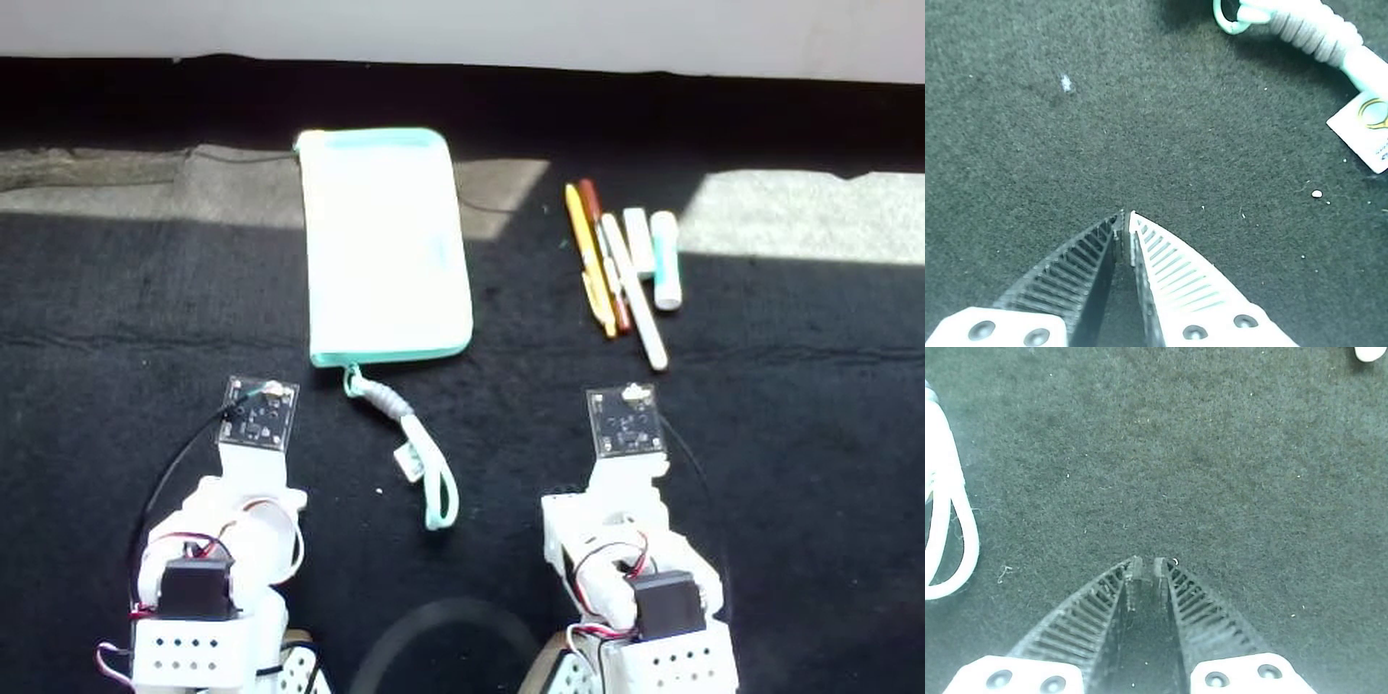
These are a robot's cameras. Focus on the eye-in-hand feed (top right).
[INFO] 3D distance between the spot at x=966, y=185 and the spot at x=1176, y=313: 6.1 inches.
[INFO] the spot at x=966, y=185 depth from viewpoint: 7.4 inches.
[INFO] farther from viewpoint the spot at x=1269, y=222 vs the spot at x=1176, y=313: The spot at x=1269, y=222.
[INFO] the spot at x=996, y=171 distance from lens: 7.4 inches.
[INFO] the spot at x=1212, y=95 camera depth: 7.2 inches.
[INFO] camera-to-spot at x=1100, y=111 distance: 7.3 inches.
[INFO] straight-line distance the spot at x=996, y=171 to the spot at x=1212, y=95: 5.1 inches.
